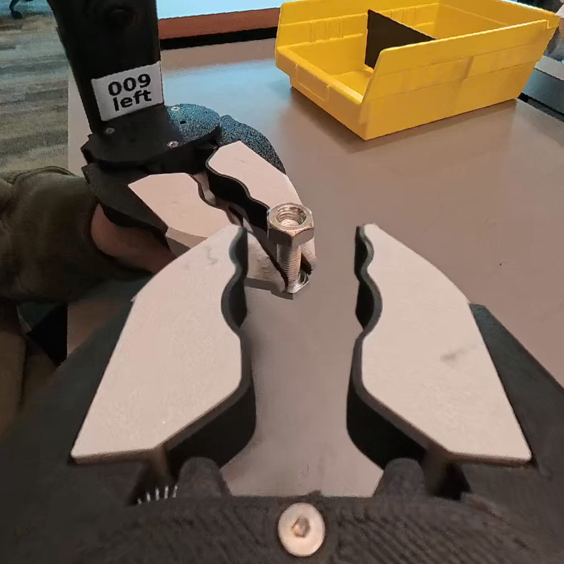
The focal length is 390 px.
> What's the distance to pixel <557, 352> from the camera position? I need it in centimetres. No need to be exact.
approximately 26 cm
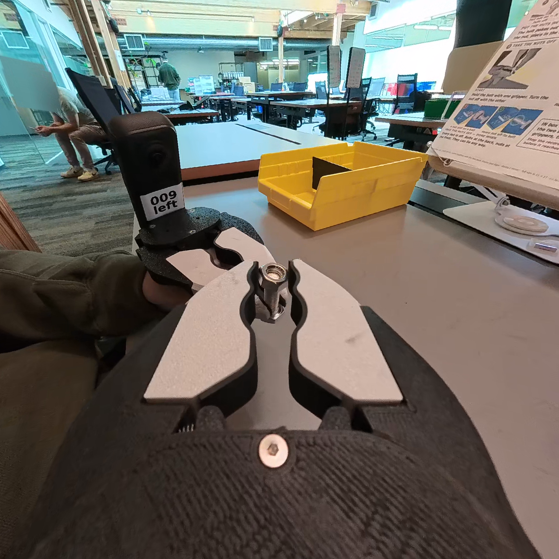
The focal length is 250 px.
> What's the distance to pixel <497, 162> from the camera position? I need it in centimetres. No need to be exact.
approximately 38 cm
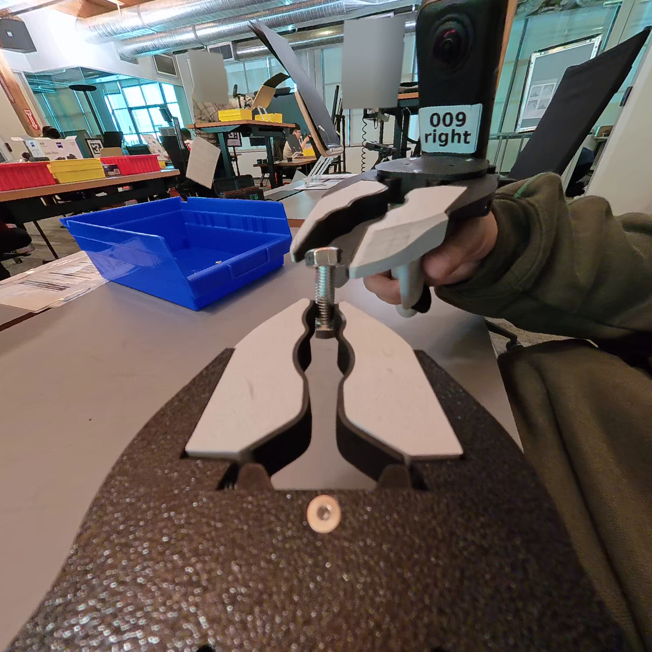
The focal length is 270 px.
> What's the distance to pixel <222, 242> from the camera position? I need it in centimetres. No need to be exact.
approximately 55 cm
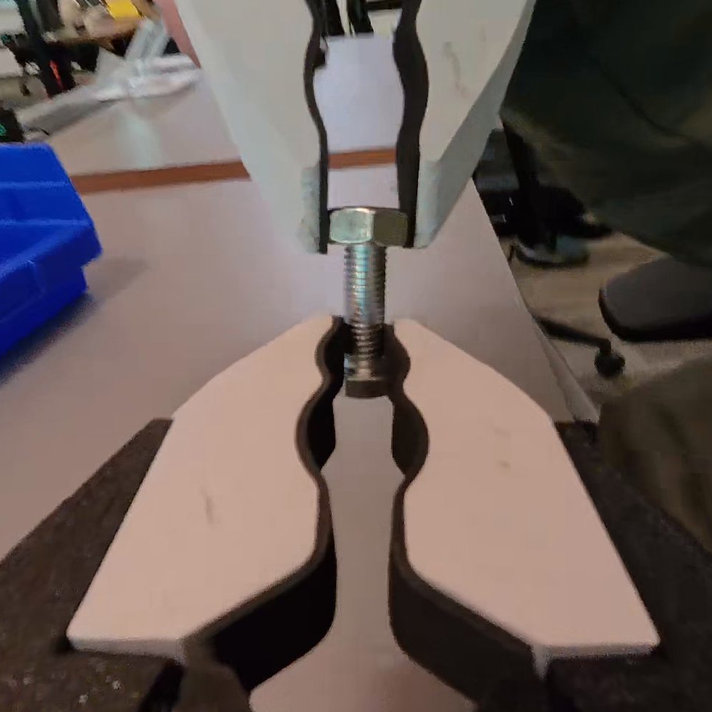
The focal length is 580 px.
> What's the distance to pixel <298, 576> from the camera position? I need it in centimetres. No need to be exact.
approximately 7 cm
